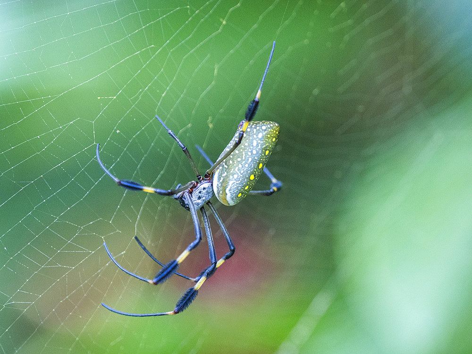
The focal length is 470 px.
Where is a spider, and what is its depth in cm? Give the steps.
Position in the image: (210, 185)
Opposite edges: (132, 315), (274, 41)
Size in pixels = sqrt((274 - 132)^2 + (315 - 41)^2) = 309 px
Actual size ≈ 8.3 cm
Depth = focal length * actual size / size in pixels = 470 * 8.3 / 309 = 12.6 cm
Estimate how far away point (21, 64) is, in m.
0.103
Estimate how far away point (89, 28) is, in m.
0.115
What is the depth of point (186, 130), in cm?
15.0
